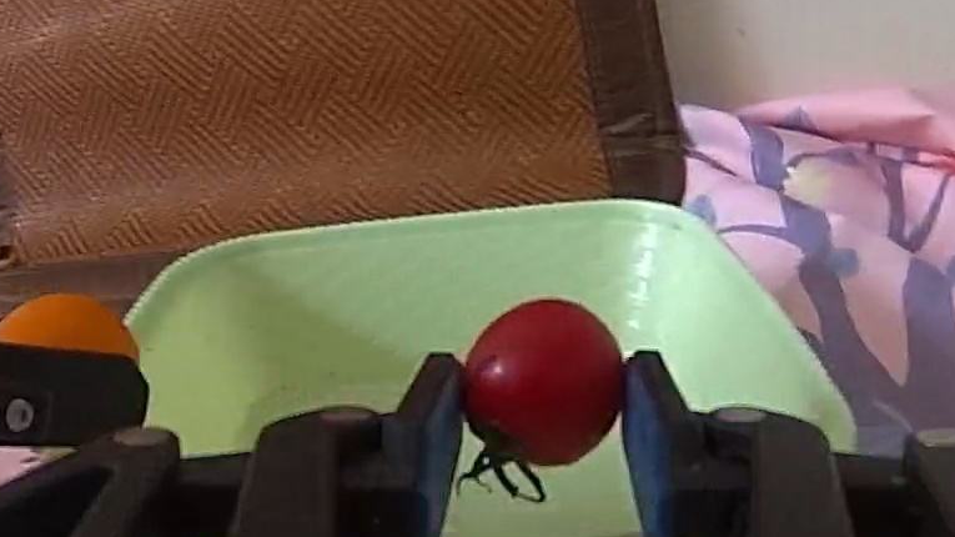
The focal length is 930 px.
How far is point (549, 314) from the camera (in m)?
0.140
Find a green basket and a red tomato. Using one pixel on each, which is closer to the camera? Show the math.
Green basket: at (257, 331), depth ≈ 29.3 cm
Red tomato: at (542, 376), depth ≈ 13.2 cm
Compare the depths: 13.2 < 29.3
Answer: red tomato
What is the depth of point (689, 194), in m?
0.409
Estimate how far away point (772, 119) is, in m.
0.438
